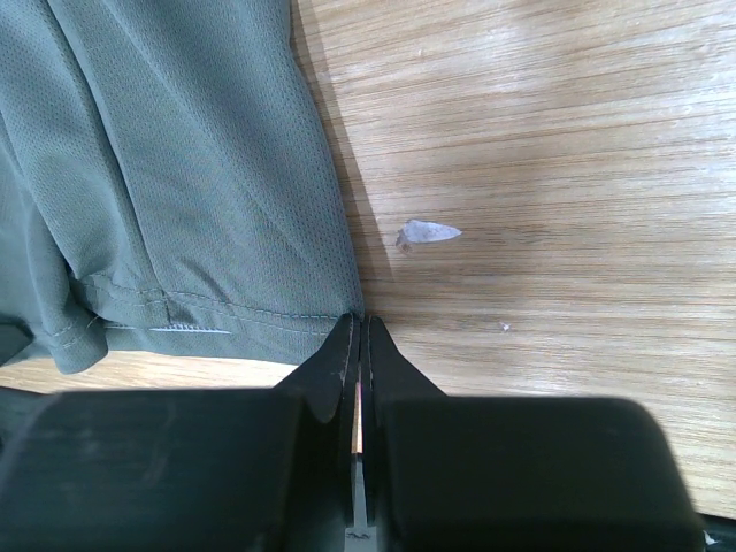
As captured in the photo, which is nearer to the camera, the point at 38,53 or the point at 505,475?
the point at 505,475

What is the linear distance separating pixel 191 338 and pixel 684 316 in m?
0.169

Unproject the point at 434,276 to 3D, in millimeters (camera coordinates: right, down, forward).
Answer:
(19, 0, 133)

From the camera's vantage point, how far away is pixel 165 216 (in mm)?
160

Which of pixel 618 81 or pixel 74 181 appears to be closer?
pixel 618 81

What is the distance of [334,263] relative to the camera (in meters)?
0.140

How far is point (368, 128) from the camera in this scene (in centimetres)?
12.1

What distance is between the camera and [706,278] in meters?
0.105

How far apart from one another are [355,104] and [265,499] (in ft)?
0.353

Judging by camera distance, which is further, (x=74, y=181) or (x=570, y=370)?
(x=74, y=181)

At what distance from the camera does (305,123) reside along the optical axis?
0.125 metres

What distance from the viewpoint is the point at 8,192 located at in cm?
19.5

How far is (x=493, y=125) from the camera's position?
10.9 centimetres

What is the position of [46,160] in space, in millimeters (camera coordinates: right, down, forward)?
(-122, -44, 169)

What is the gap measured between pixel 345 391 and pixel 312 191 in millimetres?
69

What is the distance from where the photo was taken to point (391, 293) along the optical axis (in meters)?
0.142

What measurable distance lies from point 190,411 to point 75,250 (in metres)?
0.184

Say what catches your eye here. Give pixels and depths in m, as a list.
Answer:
- small pale scrap (428, 235): 0.128 m
